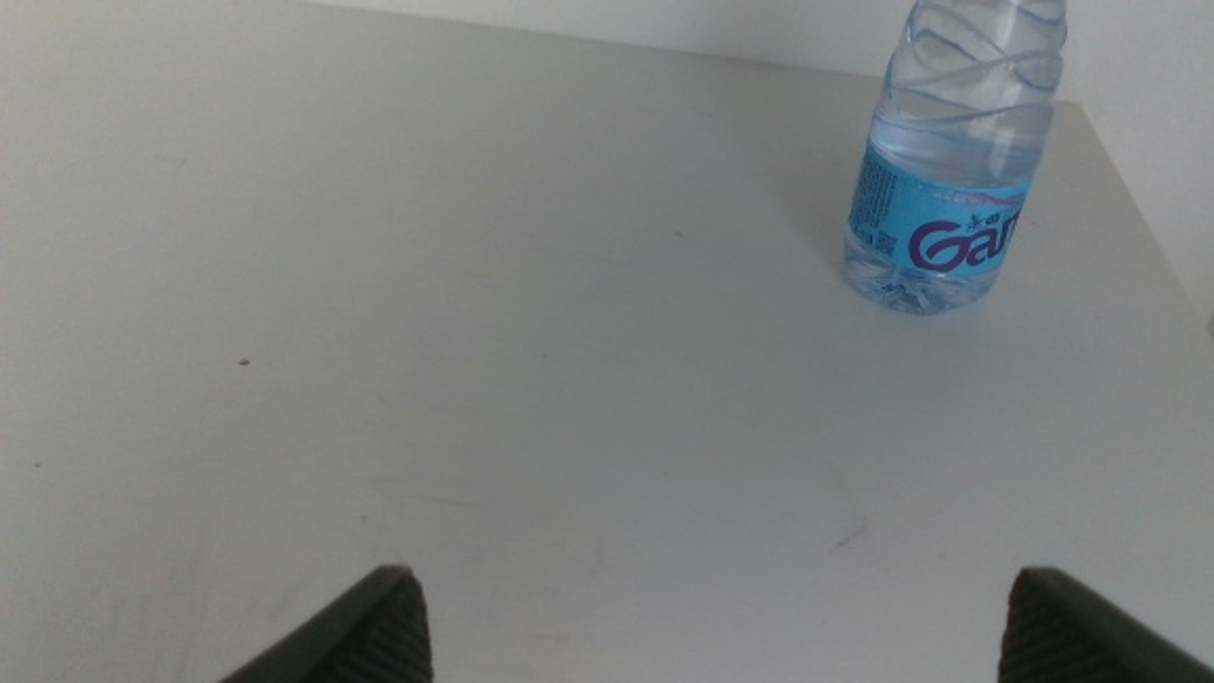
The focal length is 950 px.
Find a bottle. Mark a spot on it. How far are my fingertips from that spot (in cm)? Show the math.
Where the fingertips would meet: pixel (722, 628), depth ≈ 11.9 cm
Bottle: pixel (961, 118), depth ≈ 34.8 cm
Forward = object depth - fingertip depth = 34.8 - 11.9 = 22.9 cm
Right of the fingertips ≈ 10.0 cm
Down from the fingertips ≈ -12.6 cm
Distance = √(forward² + right² + down²) = √(22.9² + 10.0² + (-12.6)²) = 28.0 cm
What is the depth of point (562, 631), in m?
0.263
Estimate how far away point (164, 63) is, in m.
0.503
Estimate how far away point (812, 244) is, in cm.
43.8
